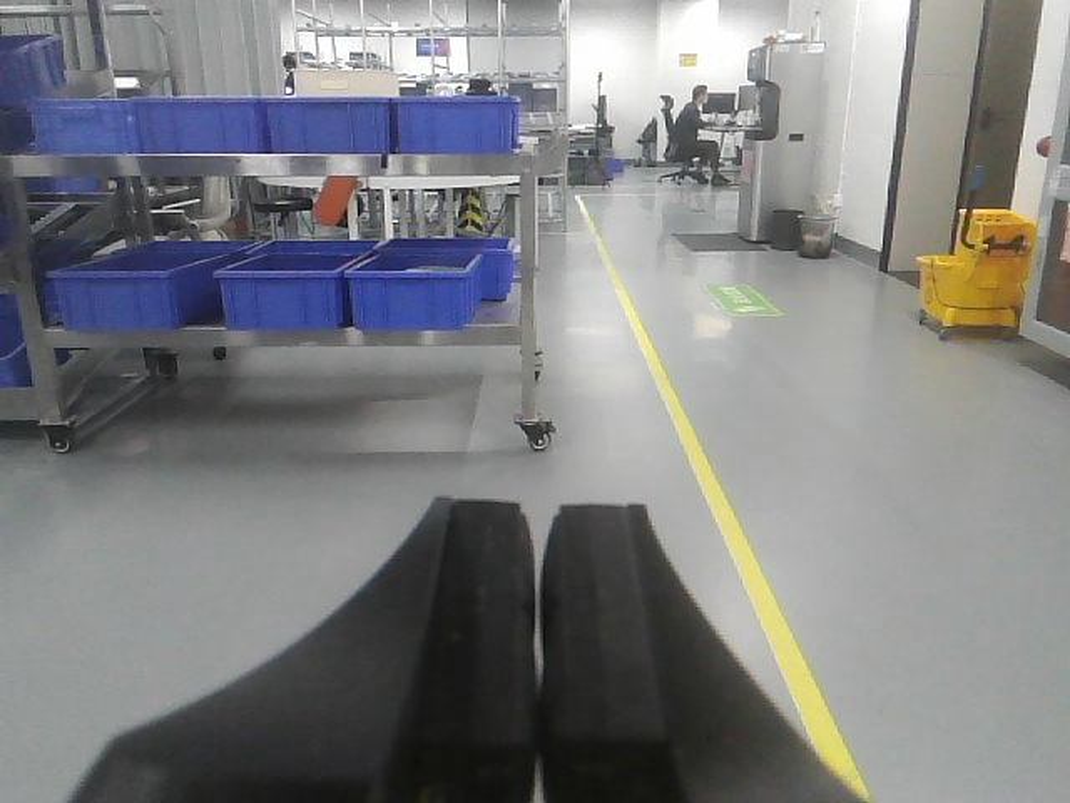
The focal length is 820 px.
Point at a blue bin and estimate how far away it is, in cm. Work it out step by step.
Pixel: (303, 124)
Edge pixels: (268, 125), (388, 125)
Span in the image = 388 - 268 = 120 px
Physical span ≈ 32.8 cm
Depth = focal length × physical span / span in the image = 820 × 32.8 / 120 = 224.1 cm
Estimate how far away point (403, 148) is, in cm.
228.3
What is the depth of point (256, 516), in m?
2.07
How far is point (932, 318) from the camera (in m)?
3.72
